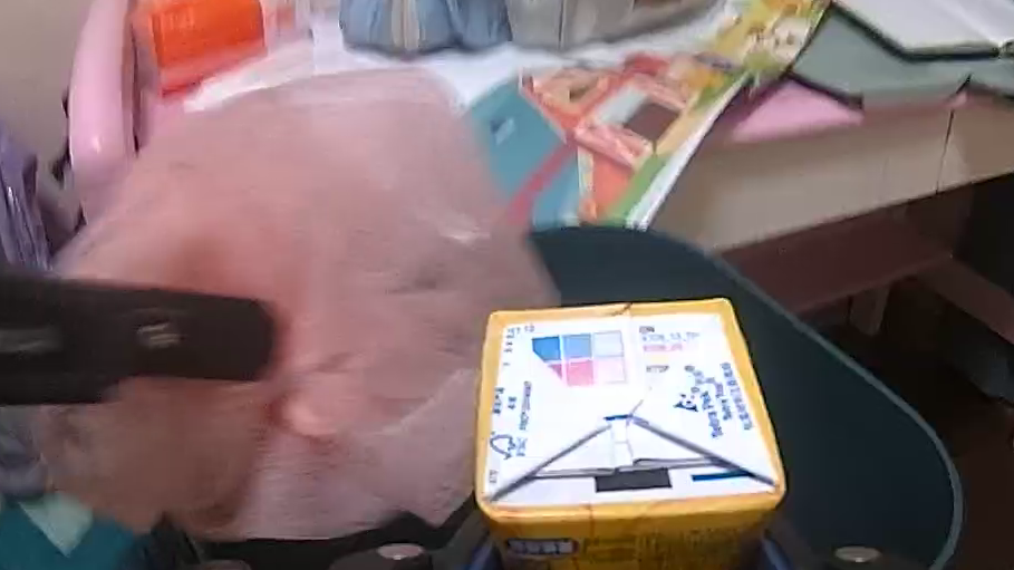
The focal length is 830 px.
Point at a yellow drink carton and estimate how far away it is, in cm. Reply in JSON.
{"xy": [628, 459], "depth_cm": 11.0}
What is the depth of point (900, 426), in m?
0.264
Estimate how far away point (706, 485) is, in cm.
10.6
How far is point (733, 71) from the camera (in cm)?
44.5
